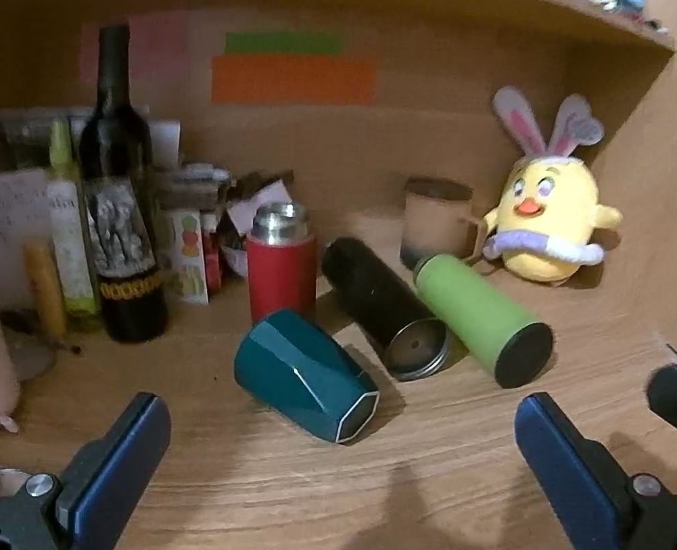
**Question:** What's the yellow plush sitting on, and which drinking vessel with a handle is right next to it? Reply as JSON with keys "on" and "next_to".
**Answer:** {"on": "wooden surface", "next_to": "brown mug"}

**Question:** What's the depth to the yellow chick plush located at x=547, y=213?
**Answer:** Close to 47.9 centimetres.

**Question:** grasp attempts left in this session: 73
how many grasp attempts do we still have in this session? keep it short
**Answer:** 73 grasp attempts

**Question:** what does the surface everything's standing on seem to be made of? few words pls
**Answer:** Wood or wood laminate

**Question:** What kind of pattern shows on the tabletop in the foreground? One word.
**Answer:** woodgrain

